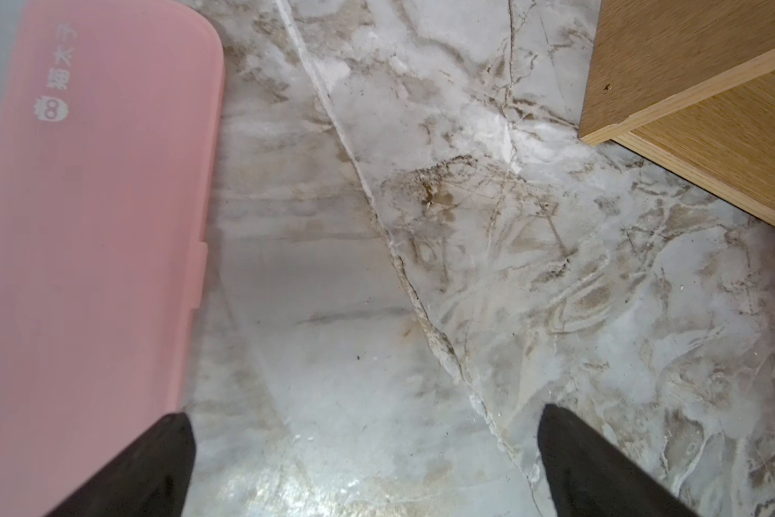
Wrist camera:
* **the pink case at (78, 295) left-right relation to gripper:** Left.
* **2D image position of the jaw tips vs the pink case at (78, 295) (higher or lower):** Lower.
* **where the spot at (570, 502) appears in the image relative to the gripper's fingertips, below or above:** Below.
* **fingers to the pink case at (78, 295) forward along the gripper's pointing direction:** 5.6 centimetres.
